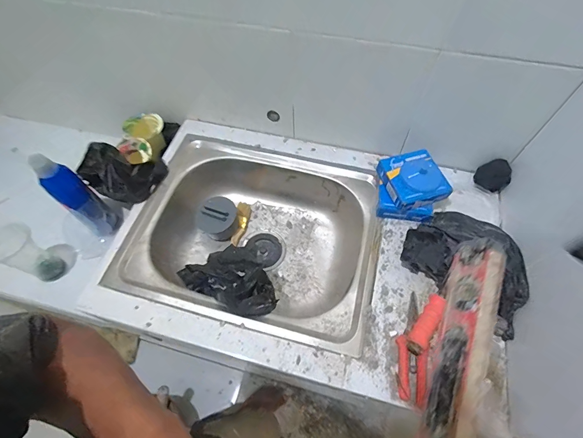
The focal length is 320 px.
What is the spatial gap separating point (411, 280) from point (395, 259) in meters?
0.050

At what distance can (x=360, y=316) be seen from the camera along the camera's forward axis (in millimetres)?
578

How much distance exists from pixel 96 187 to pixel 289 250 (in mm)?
454

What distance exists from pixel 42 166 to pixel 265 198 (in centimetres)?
48.4

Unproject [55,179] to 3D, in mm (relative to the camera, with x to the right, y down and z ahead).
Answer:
(-494, -83, 678)

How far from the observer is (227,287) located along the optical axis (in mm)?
677

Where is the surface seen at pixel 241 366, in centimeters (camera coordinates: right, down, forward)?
(-20.2, 59.2, 130.1)

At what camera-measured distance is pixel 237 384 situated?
127.3 centimetres

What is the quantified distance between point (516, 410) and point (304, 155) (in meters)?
0.604

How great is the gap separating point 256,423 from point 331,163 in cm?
60.0

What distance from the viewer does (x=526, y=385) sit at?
495 mm

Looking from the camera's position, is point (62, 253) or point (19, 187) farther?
point (19, 187)

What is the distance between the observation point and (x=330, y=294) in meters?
0.701

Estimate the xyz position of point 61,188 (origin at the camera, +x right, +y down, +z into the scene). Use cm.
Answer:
(-49.2, -6.5, 69.4)

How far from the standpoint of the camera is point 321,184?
0.766 metres

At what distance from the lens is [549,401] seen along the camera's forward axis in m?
0.450

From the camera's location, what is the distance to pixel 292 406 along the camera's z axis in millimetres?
1244

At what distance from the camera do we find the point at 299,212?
2.744 ft

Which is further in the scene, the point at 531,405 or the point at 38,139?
the point at 38,139

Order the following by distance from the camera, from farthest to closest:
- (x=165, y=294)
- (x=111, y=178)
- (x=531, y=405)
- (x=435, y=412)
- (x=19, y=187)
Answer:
(x=19, y=187), (x=111, y=178), (x=165, y=294), (x=531, y=405), (x=435, y=412)

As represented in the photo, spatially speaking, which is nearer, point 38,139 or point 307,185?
point 307,185

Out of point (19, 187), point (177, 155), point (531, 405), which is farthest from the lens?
point (19, 187)

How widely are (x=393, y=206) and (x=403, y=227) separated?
5.3cm
